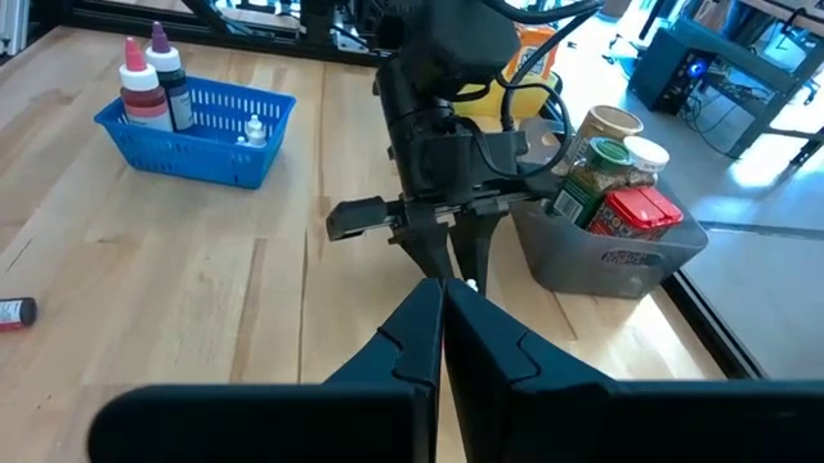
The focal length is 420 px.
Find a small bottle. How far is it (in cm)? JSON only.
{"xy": [142, 90], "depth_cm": 35.8}
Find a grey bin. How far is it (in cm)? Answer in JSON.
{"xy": [582, 263], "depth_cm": 36.5}
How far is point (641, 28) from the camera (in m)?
3.748
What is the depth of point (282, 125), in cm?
42.1
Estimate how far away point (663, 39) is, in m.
3.104
